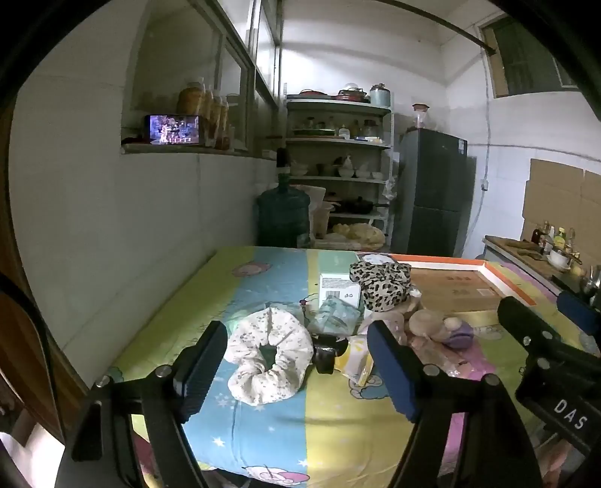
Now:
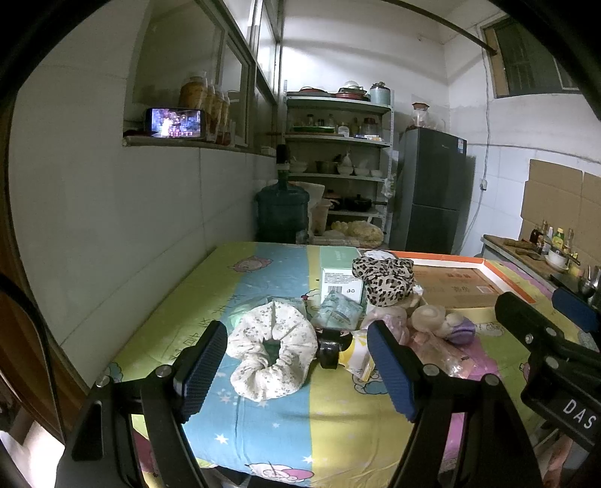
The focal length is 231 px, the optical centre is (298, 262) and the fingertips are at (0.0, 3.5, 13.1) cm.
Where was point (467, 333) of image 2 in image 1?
[465, 338]
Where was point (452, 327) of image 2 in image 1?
[450, 331]
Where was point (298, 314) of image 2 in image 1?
[294, 319]
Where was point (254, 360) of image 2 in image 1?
[250, 365]
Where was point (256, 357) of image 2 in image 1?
[253, 363]
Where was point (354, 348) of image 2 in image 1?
[350, 354]
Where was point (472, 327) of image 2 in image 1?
[471, 331]
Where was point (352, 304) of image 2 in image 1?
[349, 309]
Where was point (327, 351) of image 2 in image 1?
[323, 356]
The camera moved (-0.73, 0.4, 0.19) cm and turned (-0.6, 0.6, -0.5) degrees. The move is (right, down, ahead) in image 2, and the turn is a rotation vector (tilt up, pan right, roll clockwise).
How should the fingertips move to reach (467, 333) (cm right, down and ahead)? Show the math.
In image 1: (465, 338)
Lens distortion: too large to triangulate
Estimated depth ≈ 22.6 cm
Right of the camera ≈ 21.6 cm
Down from the camera ≈ 9.2 cm
From the fingertips = (right, down, depth) - fingertips = (21.6, 9.2, 22.6) - (0.0, 3.5, 13.1) = (21.6, 5.7, 9.5) cm
Between the fingers? no
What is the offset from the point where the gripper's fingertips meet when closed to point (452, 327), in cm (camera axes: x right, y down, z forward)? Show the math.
In image 1: (450, 331)
Lens distortion: too large to triangulate
Estimated depth ≈ 23.9 cm
Right of the camera ≈ 19.7 cm
Down from the camera ≈ 8.3 cm
From the fingertips = (right, down, depth) - fingertips = (19.7, 8.3, 23.9) - (0.0, 3.5, 13.1) = (19.7, 4.8, 10.8) cm
Between the fingers? no
